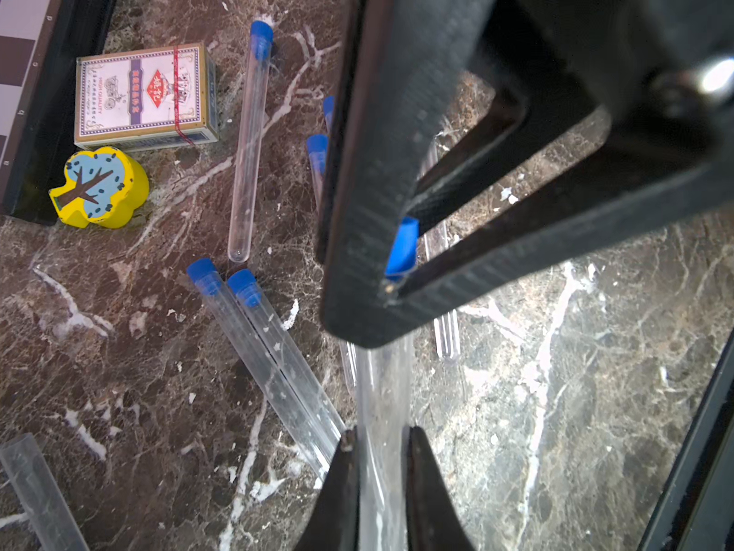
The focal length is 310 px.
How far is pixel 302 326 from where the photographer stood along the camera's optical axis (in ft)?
0.680

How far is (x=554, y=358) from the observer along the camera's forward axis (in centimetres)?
19.5

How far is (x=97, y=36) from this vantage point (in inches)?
9.15

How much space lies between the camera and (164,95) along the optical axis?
0.209 metres

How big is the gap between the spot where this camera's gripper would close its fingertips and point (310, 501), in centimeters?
13.3

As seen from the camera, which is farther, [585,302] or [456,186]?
[585,302]

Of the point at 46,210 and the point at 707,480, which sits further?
the point at 46,210

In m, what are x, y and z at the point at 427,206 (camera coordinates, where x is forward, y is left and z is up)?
(0.082, -0.016, 0.017)

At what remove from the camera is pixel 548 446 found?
0.190m

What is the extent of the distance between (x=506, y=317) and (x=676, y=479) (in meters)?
0.134

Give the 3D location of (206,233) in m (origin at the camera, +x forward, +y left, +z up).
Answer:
(0.217, 0.110, 0.027)

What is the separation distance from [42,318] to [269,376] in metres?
0.162

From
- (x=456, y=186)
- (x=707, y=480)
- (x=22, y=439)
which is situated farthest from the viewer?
(x=22, y=439)

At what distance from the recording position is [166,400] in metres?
0.205

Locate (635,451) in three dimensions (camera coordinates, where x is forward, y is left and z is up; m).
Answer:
(0.187, -0.165, -0.101)

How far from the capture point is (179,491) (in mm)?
198

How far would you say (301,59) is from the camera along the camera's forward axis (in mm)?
228

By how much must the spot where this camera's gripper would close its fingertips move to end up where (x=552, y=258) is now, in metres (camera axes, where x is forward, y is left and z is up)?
(-0.044, -0.029, 0.051)

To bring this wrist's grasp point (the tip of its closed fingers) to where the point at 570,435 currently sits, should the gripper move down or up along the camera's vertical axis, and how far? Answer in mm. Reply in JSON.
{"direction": "down", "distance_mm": 44}

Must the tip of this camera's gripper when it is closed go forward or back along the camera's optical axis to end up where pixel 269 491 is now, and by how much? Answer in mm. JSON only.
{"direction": "forward", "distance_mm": 100}

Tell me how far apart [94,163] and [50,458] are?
17.9 cm

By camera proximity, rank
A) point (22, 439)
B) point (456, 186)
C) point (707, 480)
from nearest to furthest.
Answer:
point (456, 186)
point (707, 480)
point (22, 439)

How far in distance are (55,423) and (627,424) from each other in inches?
14.25

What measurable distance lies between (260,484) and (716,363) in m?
0.296

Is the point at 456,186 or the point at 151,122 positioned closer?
the point at 456,186

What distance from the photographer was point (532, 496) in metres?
0.187

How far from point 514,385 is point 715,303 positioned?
0.141 m
